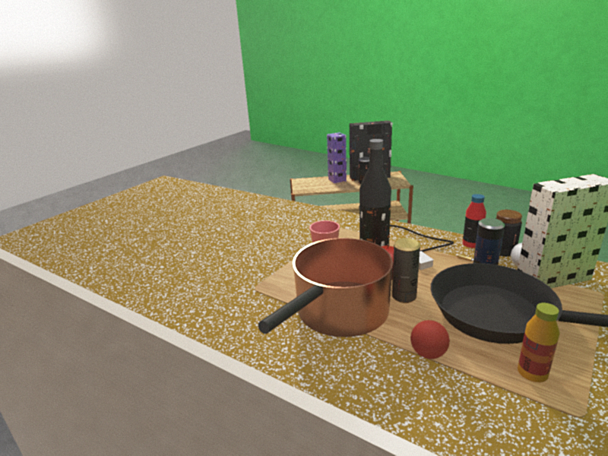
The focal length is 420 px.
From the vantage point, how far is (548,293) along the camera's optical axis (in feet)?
2.763

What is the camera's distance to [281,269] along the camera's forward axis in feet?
3.463

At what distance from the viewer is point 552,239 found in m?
0.860

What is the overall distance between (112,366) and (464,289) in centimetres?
71.6

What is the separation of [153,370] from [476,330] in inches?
21.84

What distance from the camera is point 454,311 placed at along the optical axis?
2.817 feet

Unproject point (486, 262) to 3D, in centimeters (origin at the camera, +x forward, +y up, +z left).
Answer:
(94.4, -7.7, -40.9)

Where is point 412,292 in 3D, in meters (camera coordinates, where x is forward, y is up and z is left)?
(0.886, -0.135, -0.228)

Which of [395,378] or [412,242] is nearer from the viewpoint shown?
[395,378]

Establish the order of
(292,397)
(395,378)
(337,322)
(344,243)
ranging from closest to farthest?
1. (292,397)
2. (395,378)
3. (337,322)
4. (344,243)

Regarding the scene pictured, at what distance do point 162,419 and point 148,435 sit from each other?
0.097m

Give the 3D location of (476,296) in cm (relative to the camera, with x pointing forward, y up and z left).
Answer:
(90.1, -14.7, -37.0)

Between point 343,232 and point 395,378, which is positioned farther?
point 343,232

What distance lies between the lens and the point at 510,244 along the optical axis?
3.394 feet

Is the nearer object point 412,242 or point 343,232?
point 412,242

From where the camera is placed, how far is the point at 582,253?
35.40 inches

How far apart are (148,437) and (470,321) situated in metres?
0.638

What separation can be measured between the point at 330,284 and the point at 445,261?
0.302 meters

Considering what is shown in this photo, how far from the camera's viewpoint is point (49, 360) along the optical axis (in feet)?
2.954

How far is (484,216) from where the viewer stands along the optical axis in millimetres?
1069

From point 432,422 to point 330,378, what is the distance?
17.7cm

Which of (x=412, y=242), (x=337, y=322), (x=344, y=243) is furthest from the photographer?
(x=344, y=243)

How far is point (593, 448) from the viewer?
0.583 m
